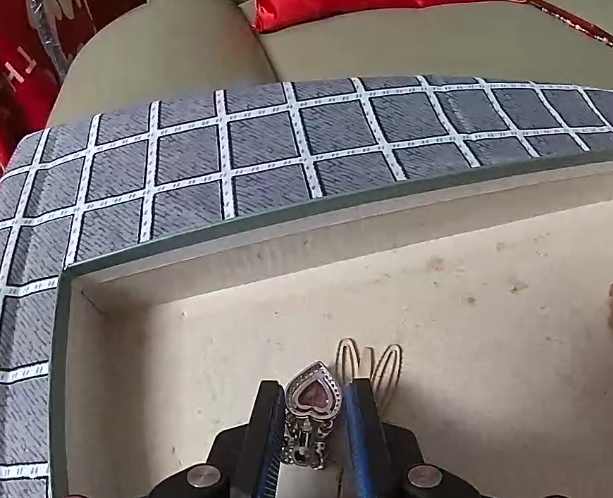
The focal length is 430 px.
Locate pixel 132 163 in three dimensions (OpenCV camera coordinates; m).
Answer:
(-0.093, -0.047, 0.217)

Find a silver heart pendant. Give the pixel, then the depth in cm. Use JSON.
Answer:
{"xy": [312, 399], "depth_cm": 12.8}

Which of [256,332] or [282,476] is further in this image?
[256,332]

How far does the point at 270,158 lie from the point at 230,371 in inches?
4.38

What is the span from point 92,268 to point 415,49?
17.74 inches

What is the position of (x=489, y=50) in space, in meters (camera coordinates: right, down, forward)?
(0.214, -0.241, 0.448)

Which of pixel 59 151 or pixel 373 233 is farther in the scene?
pixel 59 151

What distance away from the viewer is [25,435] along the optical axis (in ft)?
0.43

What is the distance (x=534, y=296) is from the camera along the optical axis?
0.15 m

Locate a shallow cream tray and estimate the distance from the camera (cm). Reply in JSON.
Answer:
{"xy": [453, 222], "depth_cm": 16.2}

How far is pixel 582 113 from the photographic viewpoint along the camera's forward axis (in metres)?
0.23

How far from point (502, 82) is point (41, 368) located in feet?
0.97

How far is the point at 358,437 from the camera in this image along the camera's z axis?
88 mm

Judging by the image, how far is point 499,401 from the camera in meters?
0.13

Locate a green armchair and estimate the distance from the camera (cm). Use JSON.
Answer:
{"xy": [312, 33], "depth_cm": 51.5}

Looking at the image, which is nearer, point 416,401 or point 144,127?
point 416,401

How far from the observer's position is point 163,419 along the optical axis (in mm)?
132

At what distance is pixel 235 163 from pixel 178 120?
5.2 centimetres

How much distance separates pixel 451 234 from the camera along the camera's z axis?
0.17 m

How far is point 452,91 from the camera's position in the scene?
238 mm
